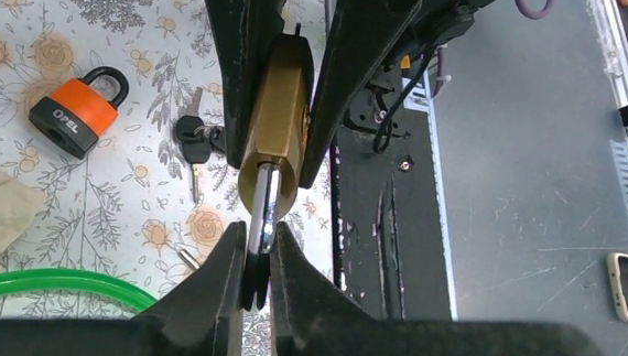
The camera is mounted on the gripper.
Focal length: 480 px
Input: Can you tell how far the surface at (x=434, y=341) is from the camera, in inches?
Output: About 1.4 inches.
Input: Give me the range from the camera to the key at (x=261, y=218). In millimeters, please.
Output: About 120 millimeters.
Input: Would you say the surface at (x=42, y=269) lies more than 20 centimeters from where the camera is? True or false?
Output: true
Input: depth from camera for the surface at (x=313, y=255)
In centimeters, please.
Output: 40.1 centimeters, roughly.
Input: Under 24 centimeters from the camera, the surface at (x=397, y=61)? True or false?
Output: false
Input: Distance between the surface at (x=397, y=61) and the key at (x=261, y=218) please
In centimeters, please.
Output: I get 40.1 centimeters.
